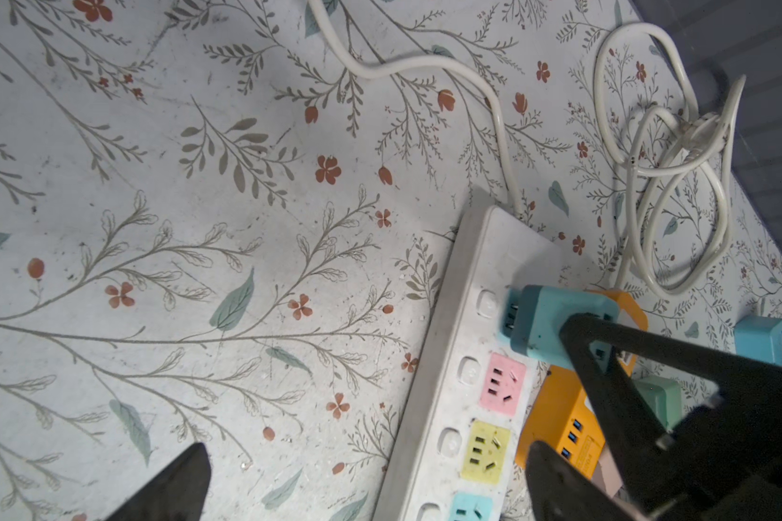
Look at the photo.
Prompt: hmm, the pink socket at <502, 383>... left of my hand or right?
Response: right

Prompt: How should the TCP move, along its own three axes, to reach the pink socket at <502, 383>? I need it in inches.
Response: right by 3.6 inches; down by 2.6 inches; forward by 3.8 inches

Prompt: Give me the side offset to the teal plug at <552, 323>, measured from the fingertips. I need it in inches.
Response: right by 4.3 inches

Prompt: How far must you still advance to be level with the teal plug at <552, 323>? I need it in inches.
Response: about 3.6 inches

